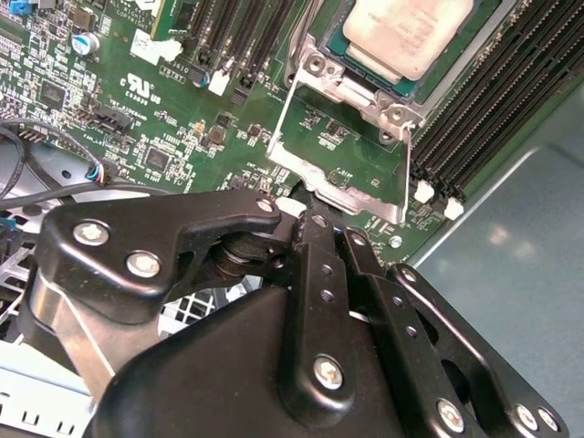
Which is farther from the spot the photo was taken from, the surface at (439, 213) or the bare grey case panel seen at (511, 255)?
the surface at (439, 213)
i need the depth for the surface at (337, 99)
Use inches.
6.9 in
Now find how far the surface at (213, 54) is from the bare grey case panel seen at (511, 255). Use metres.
0.165 m
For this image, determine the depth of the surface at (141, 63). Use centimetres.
17.1 cm
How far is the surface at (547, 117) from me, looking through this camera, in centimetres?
17.8 cm
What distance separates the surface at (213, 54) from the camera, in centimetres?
16.1 cm
